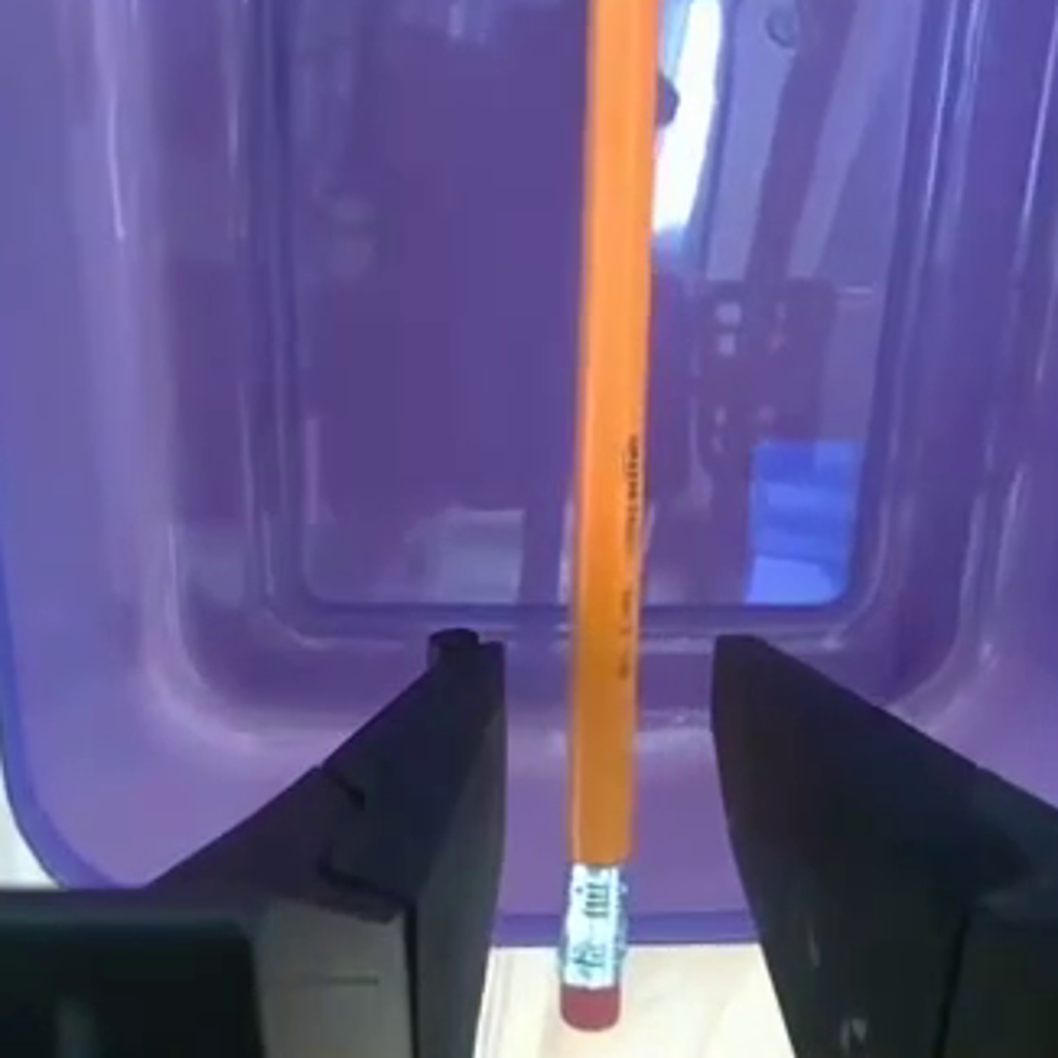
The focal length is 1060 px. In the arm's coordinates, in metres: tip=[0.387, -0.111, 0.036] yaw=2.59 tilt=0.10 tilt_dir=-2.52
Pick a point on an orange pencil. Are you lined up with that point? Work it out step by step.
Orange pencil: at (603, 389)
Where the gripper would land: (615, 671)
Gap right in the image ≈ -0.002 m
Gap up in the image ≈ 0.030 m
Image right, in the arm's axes = (cos(yaw), sin(yaw)) = (cos(2.59), sin(2.59)) = (-0.852, 0.524)
Image up, in the arm's axes = (-sin(yaw), cos(yaw)) = (-0.524, -0.852)
Move = gap right * image right + gap up * image up = -0.002 * (-0.852, 0.524) + 0.030 * (-0.524, -0.852) = (-0.014, -0.027) m
Target = tip + move = (0.387, -0.111) + (-0.014, -0.027) = (0.373, -0.138) m
Length of the move = sqrt((-0.014)^2 + (-0.027)^2) = 0.030 m
Lined up (within 0.02 m)? 0.030 >= 0.02, so no
